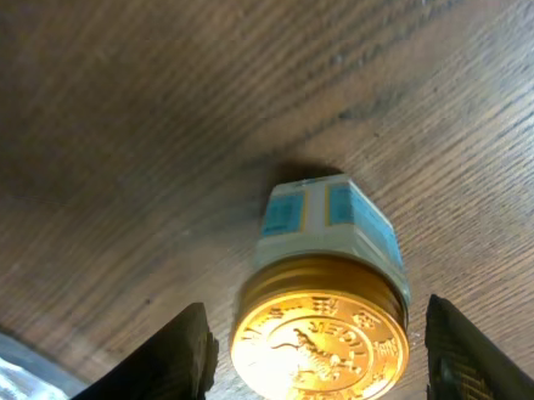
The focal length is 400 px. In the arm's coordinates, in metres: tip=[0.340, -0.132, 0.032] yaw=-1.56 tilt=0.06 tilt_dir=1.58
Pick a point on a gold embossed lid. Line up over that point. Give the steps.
Gold embossed lid: pixel (320, 343)
Going straight down, the gripper lands at: (300, 324)
Gap right in the image ≈ 0.005 m
Gap up in the image ≈ 0.000 m
Image right, in the arm's axes = (cos(yaw), sin(yaw)) = (cos(-1.56), sin(-1.56)) = (0.011, -1.000)
Image up, in the arm's axes = (-sin(yaw), cos(yaw)) = (1.000, 0.011)
Move = gap right × image right + gap up × image up = 0.005 × (0.011, -1.000) + 0.000 × (1.000, 0.011) = (0.000, -0.005) m
New position = tip + move = (0.340, -0.132) + (0.000, -0.005) = (0.340, -0.137) m
Distance to move = √(0.000² + (-0.005)²) = 0.005 m
Already lined up (within 0.02 m)? 0.005 < 0.02, so yes
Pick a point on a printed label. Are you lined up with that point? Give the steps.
Printed label: pixel (285, 206)
Going straight down, the gripper lands at: (300, 324)
Gap right in the image ≈ -0.007 m
Gap up in the image ≈ 0.016 m
Image right, in the arm's axes = (cos(yaw), sin(yaw)) = (cos(-1.56), sin(-1.56)) = (0.011, -1.000)
Image up, in the arm's axes = (-sin(yaw), cos(yaw)) = (1.000, 0.011)
Move = gap right × image right + gap up × image up = -0.007 × (0.011, -1.000) + 0.016 × (1.000, 0.011) = (0.016, 0.007) m
New position = tip + move = (0.340, -0.132) + (0.016, 0.007) = (0.356, -0.125) m
Distance to move = √(0.016² + 0.007²) = 0.017 m
Lined up (within 0.02 m)? 0.017 < 0.02, so yes
